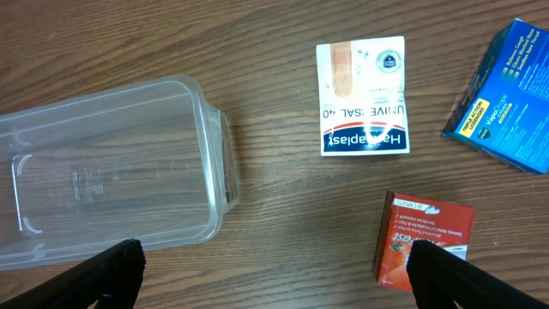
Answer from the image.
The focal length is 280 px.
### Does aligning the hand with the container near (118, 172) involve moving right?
no

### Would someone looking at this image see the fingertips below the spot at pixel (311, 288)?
no

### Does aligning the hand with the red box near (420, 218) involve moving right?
yes

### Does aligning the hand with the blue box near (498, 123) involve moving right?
yes

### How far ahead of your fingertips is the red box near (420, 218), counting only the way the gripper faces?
roughly 13.2 cm

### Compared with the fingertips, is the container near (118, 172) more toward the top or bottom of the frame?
top

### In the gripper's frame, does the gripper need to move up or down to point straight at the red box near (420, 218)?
down

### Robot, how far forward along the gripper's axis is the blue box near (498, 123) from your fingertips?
roughly 16.1 cm

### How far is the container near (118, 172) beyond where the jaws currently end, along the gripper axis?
roughly 22.3 cm

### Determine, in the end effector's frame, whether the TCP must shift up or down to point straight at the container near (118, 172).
down

